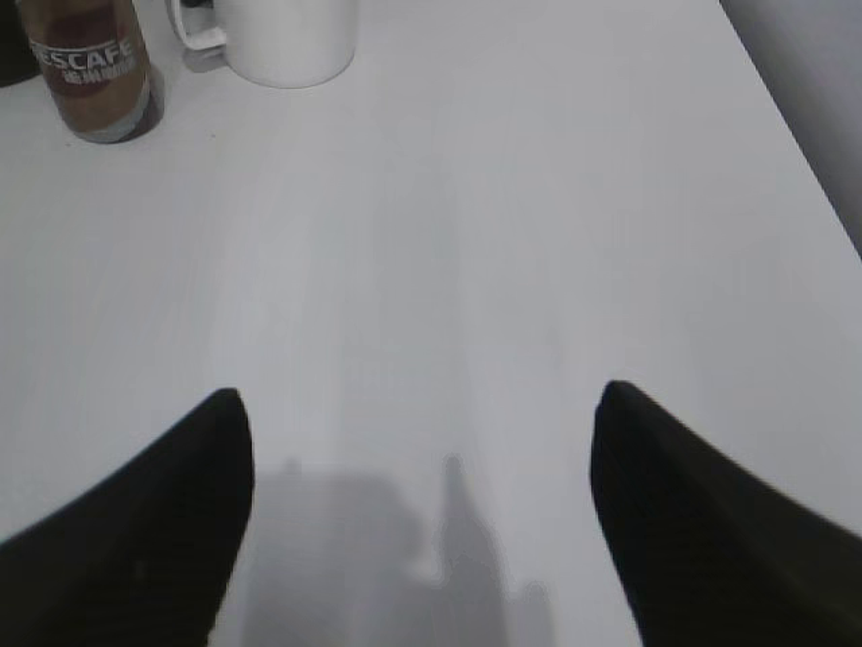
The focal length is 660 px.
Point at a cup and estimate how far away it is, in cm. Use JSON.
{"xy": [283, 43], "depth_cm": 40.5}
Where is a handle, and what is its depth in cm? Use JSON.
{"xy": [213, 37], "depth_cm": 41.3}
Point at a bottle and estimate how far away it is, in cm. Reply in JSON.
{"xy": [88, 46], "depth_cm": 33.7}
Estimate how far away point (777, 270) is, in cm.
37.0
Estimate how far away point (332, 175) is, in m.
0.385
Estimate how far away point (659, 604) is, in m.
0.092
